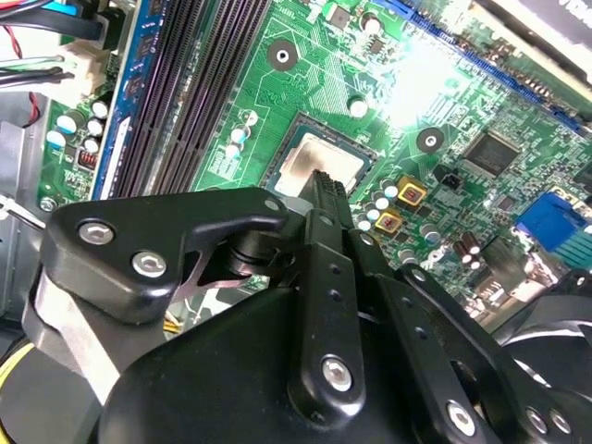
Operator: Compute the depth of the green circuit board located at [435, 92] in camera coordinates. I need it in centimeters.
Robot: 15.4cm.
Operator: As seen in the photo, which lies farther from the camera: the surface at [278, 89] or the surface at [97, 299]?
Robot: The surface at [278, 89].
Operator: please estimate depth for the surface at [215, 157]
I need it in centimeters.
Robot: 17.2cm.
